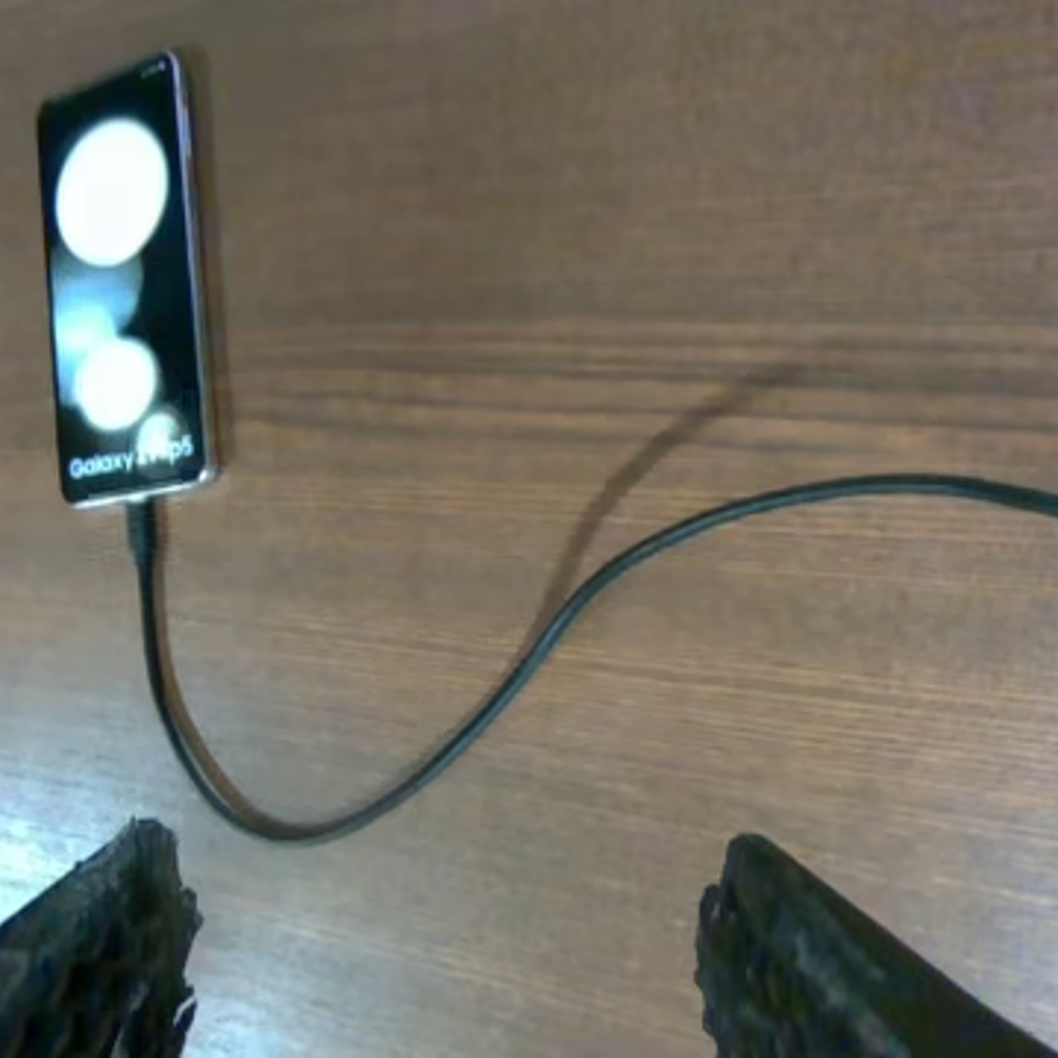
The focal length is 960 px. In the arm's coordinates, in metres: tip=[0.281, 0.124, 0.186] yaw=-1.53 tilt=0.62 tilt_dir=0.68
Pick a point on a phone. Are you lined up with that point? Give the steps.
Phone: at (127, 280)
Spot straight below the gripper: (726, 686)
Offset right in the picture ≈ -0.219 m
Offset up in the picture ≈ 0.143 m
Picture right, in the arm's axes = (cos(yaw), sin(yaw)) = (cos(-1.53), sin(-1.53)) = (0.041, -0.999)
Picture up, in the arm's axes = (-sin(yaw), cos(yaw)) = (0.999, 0.041)
Move = offset right · picture right + offset up · picture up = -0.219 · (0.041, -0.999) + 0.143 · (0.999, 0.041) = (0.134, 0.225) m
New position = tip + move = (0.281, 0.124) + (0.134, 0.225) = (0.415, 0.349) m
Distance to move = √(0.134² + 0.225²) = 0.262 m
Lined up (within 0.02 m)? 0.262 ≥ 0.02, so no
